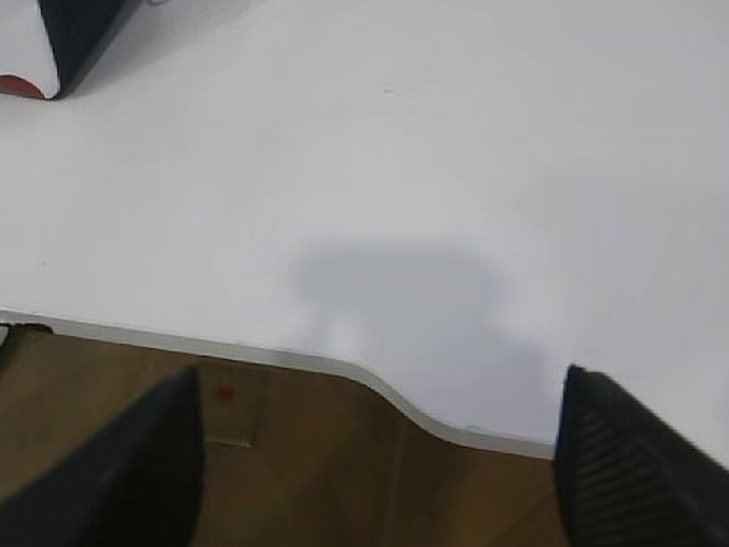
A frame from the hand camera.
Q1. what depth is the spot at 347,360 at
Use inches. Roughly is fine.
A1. It's about 13 in away.

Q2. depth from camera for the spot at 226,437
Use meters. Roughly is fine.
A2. I'd estimate 1.24 m.

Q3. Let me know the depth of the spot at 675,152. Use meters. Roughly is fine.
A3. Maybe 0.41 m.

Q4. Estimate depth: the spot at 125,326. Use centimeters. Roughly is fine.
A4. Estimated at 35 cm.

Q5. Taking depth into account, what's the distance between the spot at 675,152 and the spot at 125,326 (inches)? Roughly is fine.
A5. I'd say 12 in.

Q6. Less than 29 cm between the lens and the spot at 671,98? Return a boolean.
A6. False

